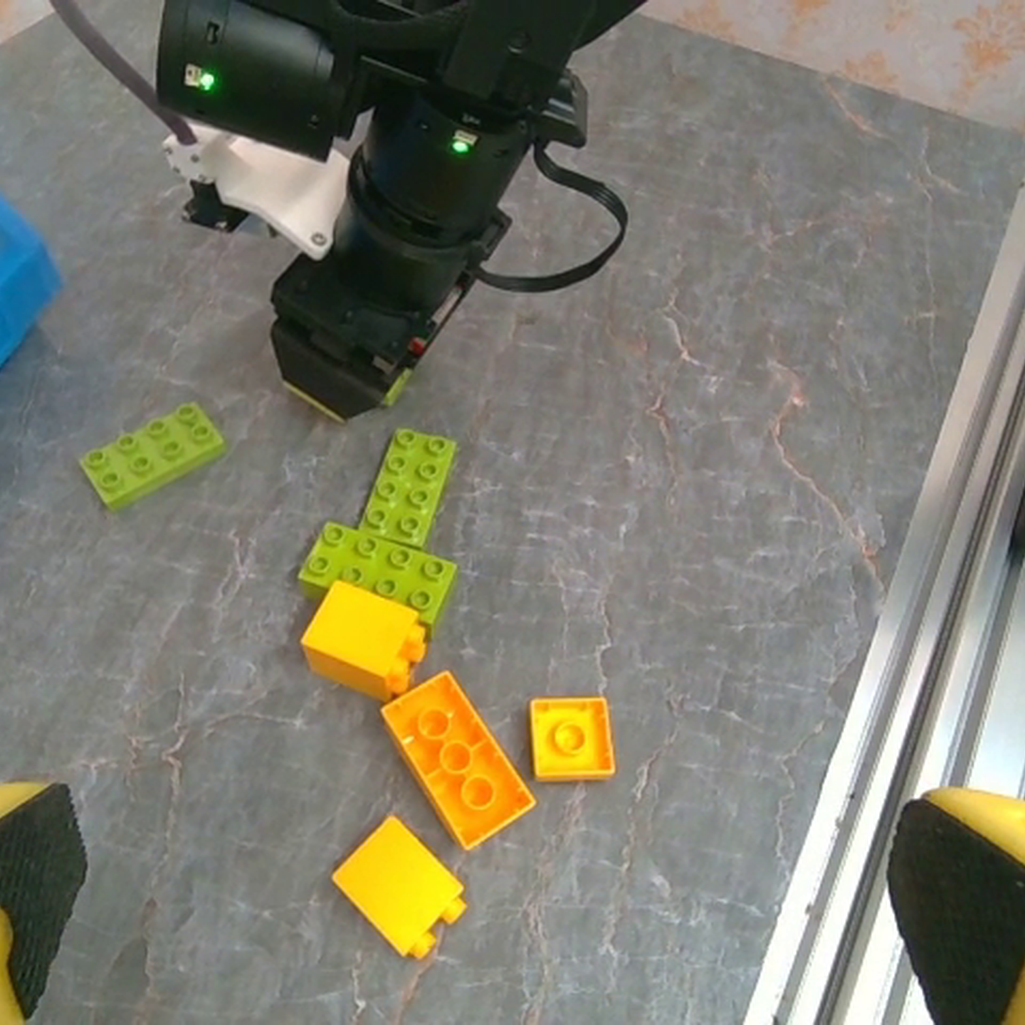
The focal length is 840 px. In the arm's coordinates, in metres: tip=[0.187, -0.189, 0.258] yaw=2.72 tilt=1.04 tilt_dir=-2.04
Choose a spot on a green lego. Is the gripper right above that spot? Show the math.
Green lego: pixel (176, 443)
Going straight down, the gripper lands at: (446, 995)
Gap right in the image ≈ -0.137 m
Gap up in the image ≈ 0.235 m
Image right, in the arm's axes = (cos(yaw), sin(yaw)) = (cos(2.72), sin(2.72)) = (-0.912, 0.409)
Image up, in the arm's axes = (-sin(yaw), cos(yaw)) = (-0.409, -0.912)
Move = gap right · image right + gap up · image up = -0.137 · (-0.912, 0.409) + 0.235 · (-0.409, -0.912) = (0.029, -0.270) m
New position = tip + move = (0.187, -0.189) + (0.029, -0.270) = (0.216, -0.459) m
Distance to move = √(0.029² + (-0.270)²) = 0.272 m
Lined up (within 0.02 m)? 0.272 ≥ 0.02, so no
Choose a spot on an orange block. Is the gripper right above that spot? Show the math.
Orange block: pixel (466, 774)
Going straight down, the gripper lands at: (446, 995)
Gap right in the image ≈ 0.007 m
Gap up in the image ≈ 0.075 m
Image right, in the arm's axes = (cos(yaw), sin(yaw)) = (cos(2.72), sin(2.72)) = (-0.912, 0.409)
Image up, in the arm's axes = (-sin(yaw), cos(yaw)) = (-0.409, -0.912)
Move = gap right · image right + gap up · image up = 0.007 · (-0.912, 0.409) + 0.075 · (-0.409, -0.912) = (-0.037, -0.066) m
New position = tip + move = (0.187, -0.189) + (-0.037, -0.066) = (0.150, -0.255) m
Distance to move = √((-0.037)² + (-0.066)²) = 0.076 m
Lined up (within 0.02 m)? 0.076 ≥ 0.02, so no
